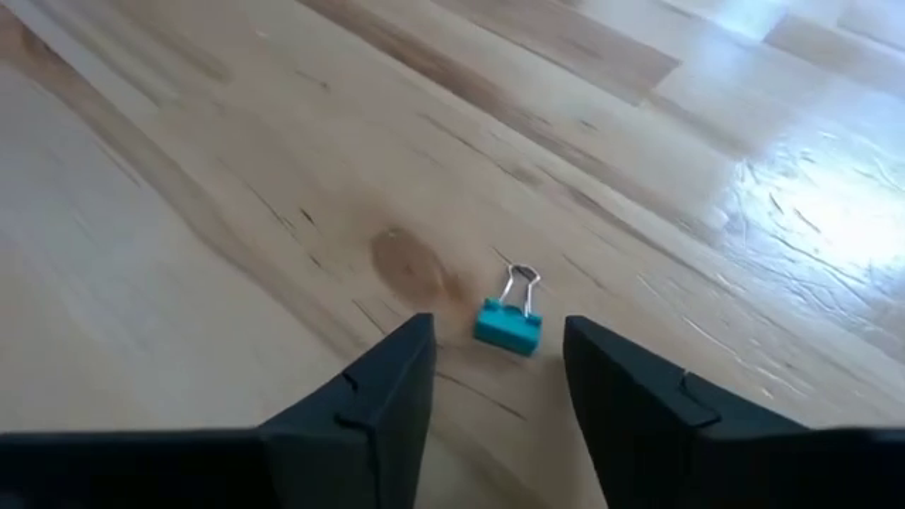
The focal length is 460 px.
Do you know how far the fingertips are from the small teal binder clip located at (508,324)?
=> 0.3 centimetres.
